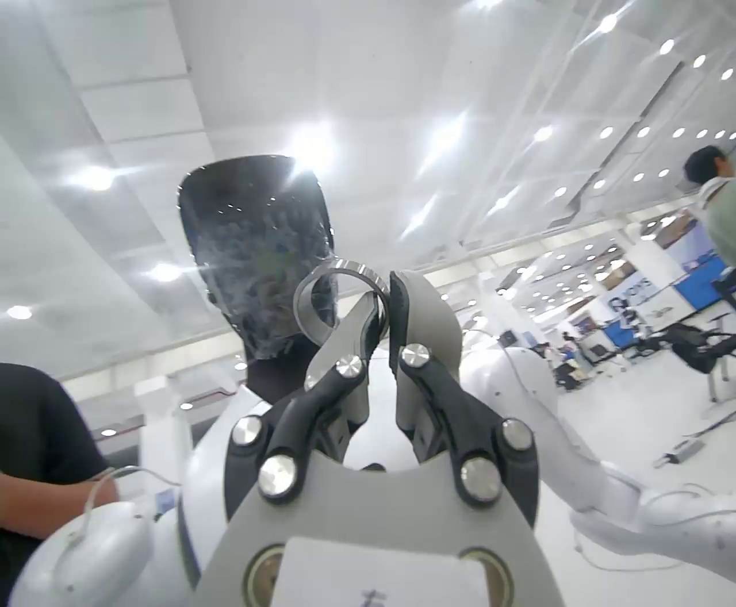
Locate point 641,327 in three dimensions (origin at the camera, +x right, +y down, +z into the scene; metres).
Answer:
(4.596, 0.621, 4.541)

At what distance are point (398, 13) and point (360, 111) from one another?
0.827m

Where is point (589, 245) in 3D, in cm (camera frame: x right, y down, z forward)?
(462.3, -97.9, 579.5)

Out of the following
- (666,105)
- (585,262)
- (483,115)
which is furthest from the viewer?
(585,262)

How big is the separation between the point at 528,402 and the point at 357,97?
10.006 ft

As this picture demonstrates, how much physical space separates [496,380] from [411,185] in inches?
147.12

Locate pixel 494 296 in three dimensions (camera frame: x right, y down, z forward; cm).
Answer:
(261.1, 10.7, 593.0)

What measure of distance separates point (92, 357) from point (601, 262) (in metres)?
9.370

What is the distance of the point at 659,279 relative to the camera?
15.029ft

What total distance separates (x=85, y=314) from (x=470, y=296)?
630.9 centimetres

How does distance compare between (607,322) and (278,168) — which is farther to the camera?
(607,322)

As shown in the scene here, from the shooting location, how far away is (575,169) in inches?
184.65

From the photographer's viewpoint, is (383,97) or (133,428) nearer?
(383,97)

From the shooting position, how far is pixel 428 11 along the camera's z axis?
2.245 meters

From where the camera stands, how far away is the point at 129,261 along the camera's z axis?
295.5 cm

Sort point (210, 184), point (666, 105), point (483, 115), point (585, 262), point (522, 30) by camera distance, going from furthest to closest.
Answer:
point (585, 262) > point (666, 105) > point (483, 115) > point (522, 30) > point (210, 184)

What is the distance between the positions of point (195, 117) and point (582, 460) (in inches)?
121.75

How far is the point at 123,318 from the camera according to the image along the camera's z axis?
346.6 centimetres

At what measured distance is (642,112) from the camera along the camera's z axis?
13.556 feet

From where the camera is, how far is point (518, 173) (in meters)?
4.319

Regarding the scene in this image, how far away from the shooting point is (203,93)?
6.921 feet

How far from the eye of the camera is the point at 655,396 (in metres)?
2.880

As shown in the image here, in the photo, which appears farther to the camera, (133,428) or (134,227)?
(133,428)
